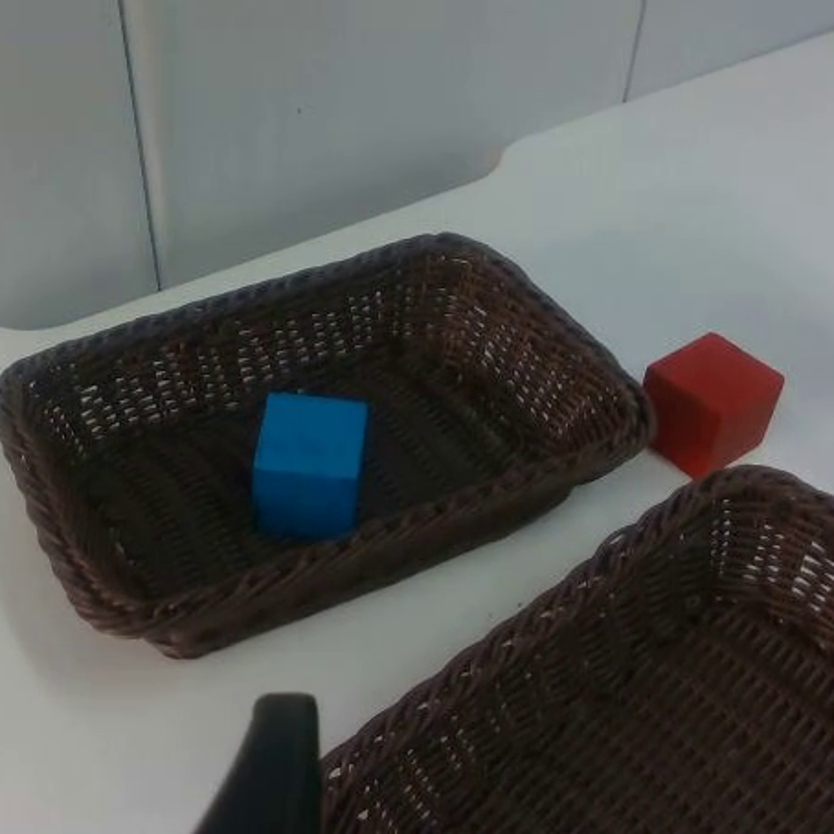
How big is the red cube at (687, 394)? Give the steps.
Real size: about 7.6 cm
Edges: (647, 369), (762, 442)
Size in pixels = sqrt((762 - 647)^2 + (442 - 369)^2) = 136 px
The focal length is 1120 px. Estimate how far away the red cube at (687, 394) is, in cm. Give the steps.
Depth = focal length * real size / size in pixels = 1120 * 7.6 / 136 = 62.6 cm
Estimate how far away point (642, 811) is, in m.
0.457
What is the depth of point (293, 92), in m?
0.717
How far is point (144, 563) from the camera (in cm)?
54.8
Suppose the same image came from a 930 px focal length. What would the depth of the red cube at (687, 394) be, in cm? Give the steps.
Depth = focal length * real size / size in pixels = 930 * 7.6 / 136 = 52.0 cm
